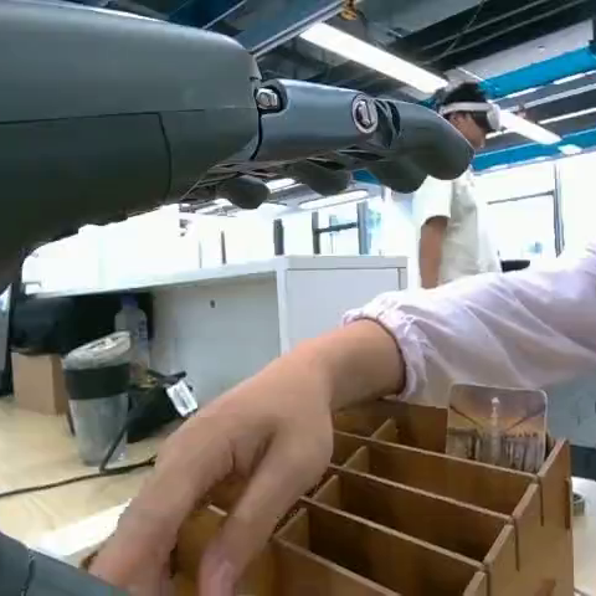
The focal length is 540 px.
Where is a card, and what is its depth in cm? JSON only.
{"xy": [496, 416], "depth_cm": 27.7}
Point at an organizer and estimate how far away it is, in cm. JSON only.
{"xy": [420, 522], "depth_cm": 25.4}
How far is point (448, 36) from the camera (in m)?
3.66
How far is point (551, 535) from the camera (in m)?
0.24
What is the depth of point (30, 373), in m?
1.10
